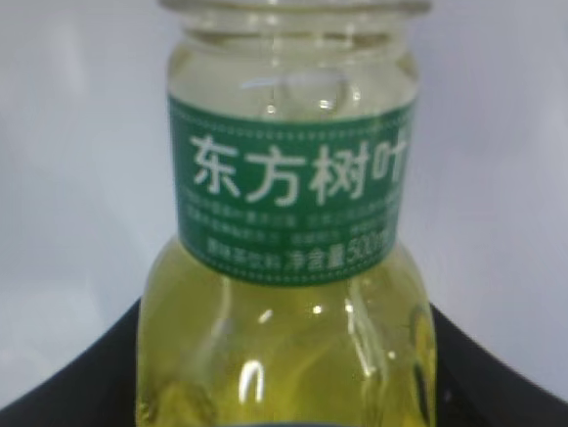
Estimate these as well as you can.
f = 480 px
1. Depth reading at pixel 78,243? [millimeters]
205mm.
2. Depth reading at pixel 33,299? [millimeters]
206mm.
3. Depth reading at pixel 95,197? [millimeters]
204mm.
